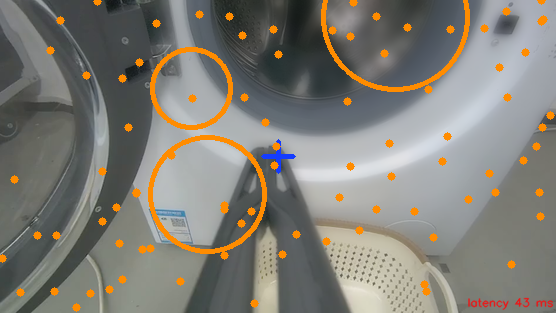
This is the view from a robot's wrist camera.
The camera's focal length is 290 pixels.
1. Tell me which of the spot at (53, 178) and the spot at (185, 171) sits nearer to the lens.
the spot at (53, 178)
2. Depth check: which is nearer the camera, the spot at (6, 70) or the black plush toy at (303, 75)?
the spot at (6, 70)
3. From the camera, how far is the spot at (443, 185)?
roughly 48.3 cm
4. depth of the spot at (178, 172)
roughly 48.1 cm
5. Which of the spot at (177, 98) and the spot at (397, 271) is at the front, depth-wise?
the spot at (177, 98)
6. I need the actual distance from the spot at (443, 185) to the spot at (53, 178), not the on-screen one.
roughly 54.1 cm
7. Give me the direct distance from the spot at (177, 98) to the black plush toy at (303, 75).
roughly 23.4 cm
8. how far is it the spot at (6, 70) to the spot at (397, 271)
roughly 59.4 cm
